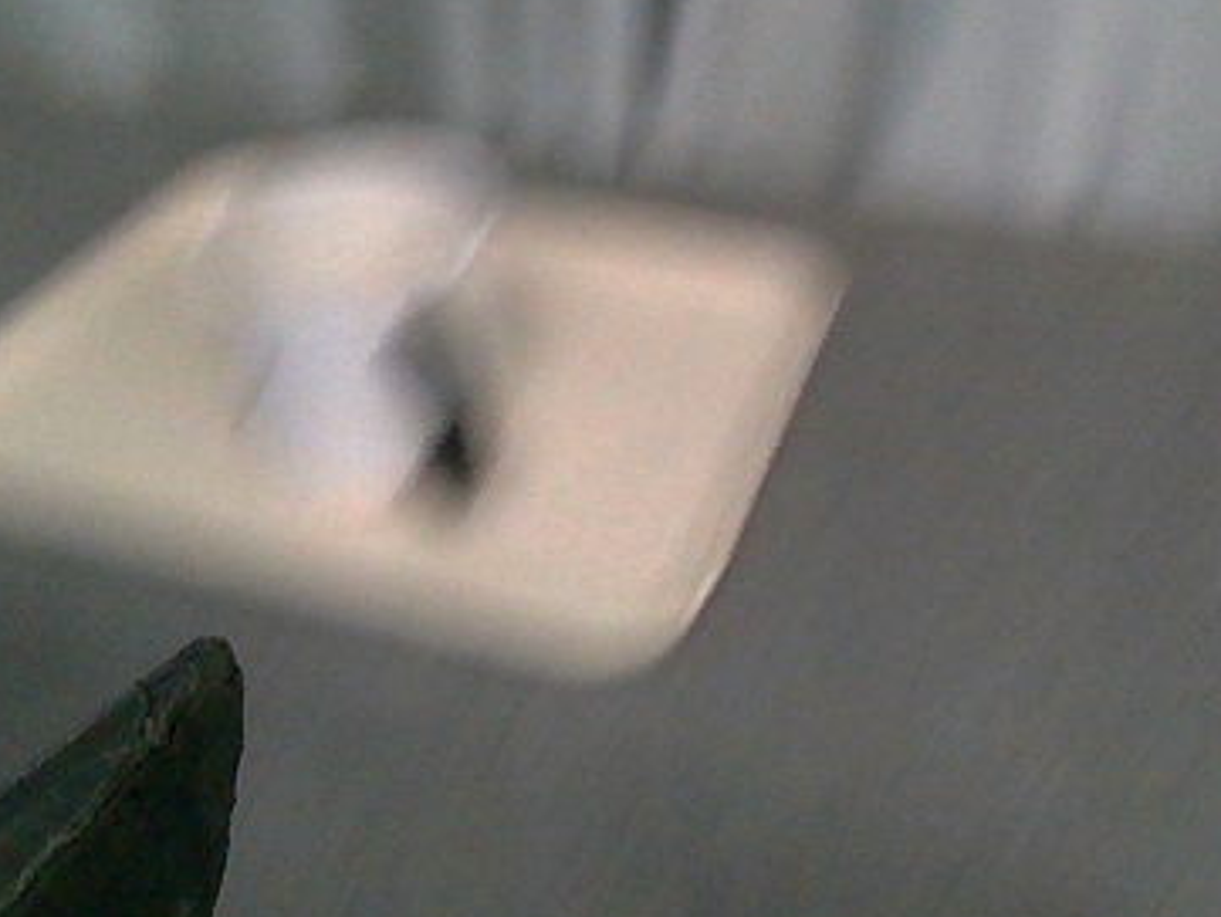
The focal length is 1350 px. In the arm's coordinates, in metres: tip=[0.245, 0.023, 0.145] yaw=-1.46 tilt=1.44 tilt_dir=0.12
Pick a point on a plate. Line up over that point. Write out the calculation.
Plate: at (627, 434)
Going straight down, the gripper lands: below the picture
Gap right in the picture ≈ -0.028 m
Gap up in the picture ≈ 0.253 m
Picture right, in the arm's axes = (cos(yaw), sin(yaw)) = (cos(-1.46), sin(-1.46)) = (0.111, -0.994)
Picture up, in the arm's axes = (-sin(yaw), cos(yaw)) = (0.994, 0.111)
Move = gap right × picture right + gap up × picture up = -0.028 × (0.111, -0.994) + 0.253 × (0.994, 0.111) = (0.248, 0.056) m
New position = tip + move = (0.245, 0.023) + (0.248, 0.056) = (0.493, 0.079) m
Length of the move = √(0.248² + 0.056²) = 0.254 m
Already lined up (within 0.02 m)? 0.254 ≥ 0.02, so no
